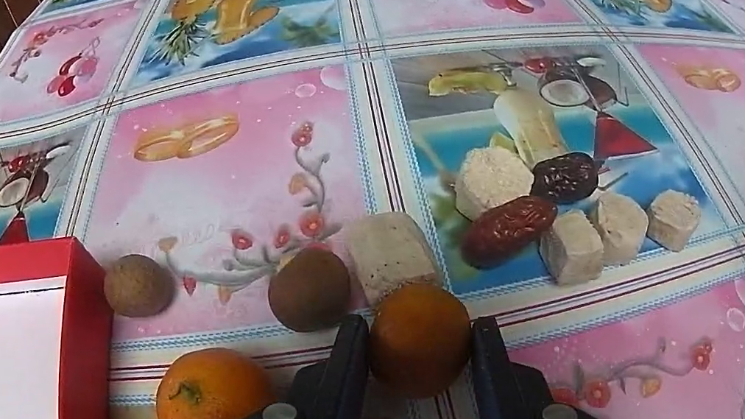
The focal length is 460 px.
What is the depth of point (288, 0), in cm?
25.8
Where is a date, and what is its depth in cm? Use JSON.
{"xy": [504, 229], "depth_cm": 14.0}
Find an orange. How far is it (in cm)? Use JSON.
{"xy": [210, 389], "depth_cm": 9.7}
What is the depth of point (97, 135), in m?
0.188
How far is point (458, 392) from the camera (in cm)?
12.6
